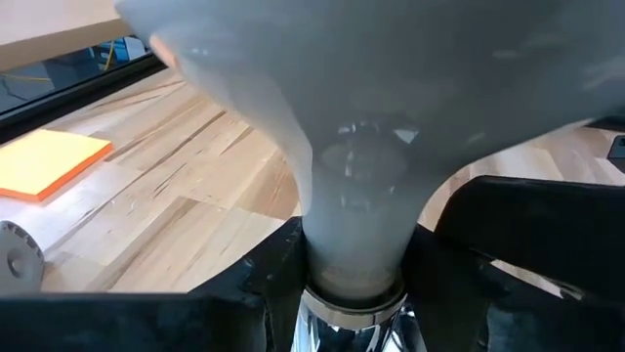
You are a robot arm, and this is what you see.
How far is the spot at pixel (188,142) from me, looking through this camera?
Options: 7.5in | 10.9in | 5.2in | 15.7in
10.9in
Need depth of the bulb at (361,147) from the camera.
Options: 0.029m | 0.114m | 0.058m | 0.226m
0.058m
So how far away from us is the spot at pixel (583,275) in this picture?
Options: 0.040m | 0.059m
0.059m
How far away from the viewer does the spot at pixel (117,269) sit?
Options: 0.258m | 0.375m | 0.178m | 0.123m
0.178m
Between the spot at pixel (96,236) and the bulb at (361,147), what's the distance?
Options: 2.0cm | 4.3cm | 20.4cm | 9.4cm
20.4cm
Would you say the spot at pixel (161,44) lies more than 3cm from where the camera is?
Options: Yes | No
Yes
